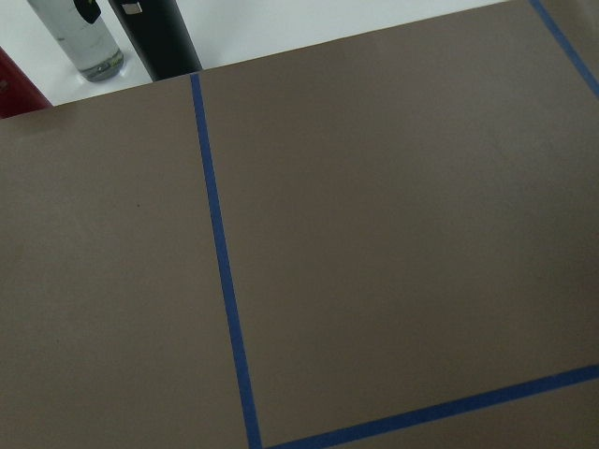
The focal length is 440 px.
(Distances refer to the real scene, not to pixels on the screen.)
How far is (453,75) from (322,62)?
0.461 ft

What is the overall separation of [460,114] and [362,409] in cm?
29.5

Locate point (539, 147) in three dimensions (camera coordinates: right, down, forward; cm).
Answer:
(22.8, -7.6, 41.4)

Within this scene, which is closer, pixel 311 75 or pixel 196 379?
pixel 196 379

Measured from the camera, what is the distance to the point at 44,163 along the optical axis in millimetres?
457

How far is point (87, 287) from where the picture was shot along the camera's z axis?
1.295ft

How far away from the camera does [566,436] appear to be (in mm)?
315

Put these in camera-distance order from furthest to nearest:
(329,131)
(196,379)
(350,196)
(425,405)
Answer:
(329,131), (350,196), (196,379), (425,405)

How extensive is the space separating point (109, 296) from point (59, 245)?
7.8 centimetres

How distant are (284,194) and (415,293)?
15.1 centimetres

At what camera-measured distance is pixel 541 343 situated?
1.120 feet

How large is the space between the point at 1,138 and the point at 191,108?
0.700ft

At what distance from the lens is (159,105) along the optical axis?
0.476m

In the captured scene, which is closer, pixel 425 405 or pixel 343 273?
pixel 425 405

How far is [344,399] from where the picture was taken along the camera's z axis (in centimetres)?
33.8

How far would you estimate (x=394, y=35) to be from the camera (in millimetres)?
490

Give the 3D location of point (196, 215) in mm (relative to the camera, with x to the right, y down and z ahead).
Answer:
(-99, -11, 415)

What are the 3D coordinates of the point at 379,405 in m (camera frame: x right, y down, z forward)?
(0.061, 0.137, 0.334)

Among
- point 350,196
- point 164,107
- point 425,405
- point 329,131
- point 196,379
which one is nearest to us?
point 425,405

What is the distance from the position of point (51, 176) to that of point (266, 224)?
235 millimetres

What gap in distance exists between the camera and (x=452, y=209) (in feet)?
1.295

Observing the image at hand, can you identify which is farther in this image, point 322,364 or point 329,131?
point 329,131

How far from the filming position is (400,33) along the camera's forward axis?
490 millimetres
